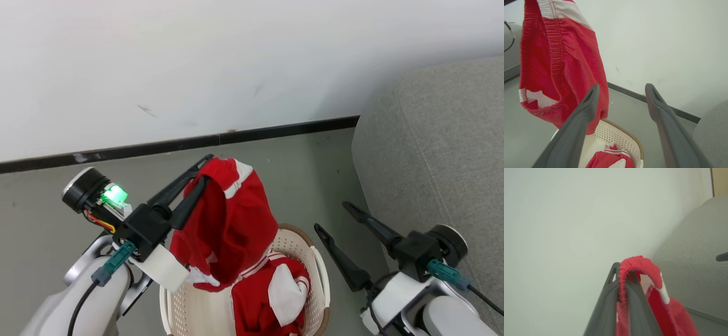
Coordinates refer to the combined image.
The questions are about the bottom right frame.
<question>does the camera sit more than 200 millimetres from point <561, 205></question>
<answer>yes</answer>
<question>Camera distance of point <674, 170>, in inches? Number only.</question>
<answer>31.4</answer>
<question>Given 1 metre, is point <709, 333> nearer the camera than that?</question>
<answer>yes</answer>
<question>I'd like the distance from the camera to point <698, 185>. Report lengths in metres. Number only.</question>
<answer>1.104</answer>
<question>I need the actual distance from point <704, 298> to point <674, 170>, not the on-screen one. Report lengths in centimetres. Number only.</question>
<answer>85.0</answer>
